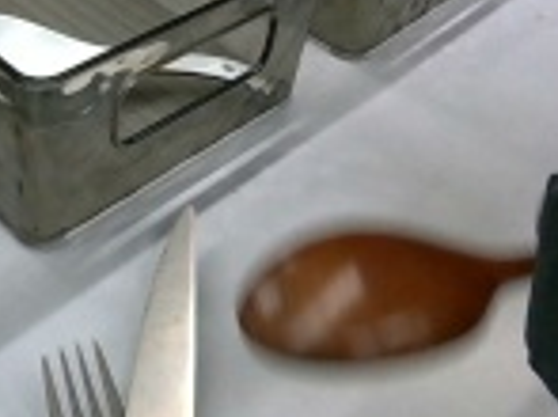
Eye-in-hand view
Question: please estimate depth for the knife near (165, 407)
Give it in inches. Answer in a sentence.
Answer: From where the picture was taken, the knife near (165, 407) is about 9.4 in away.

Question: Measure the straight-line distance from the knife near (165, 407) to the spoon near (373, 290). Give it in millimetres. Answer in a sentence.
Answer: The straight-line distance between the knife near (165, 407) and the spoon near (373, 290) is 79 mm.

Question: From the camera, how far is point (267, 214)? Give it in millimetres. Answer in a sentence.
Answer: Along the camera's viewing axis, point (267, 214) is 323 mm out.

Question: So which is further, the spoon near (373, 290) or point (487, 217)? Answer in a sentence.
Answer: For the spoon near (373, 290) versus point (487, 217), the deeper object is point (487, 217).

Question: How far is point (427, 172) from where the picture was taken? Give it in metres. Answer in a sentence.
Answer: Along the camera's viewing axis, point (427, 172) is 0.360 m out.

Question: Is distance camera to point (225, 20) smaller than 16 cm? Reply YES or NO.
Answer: NO

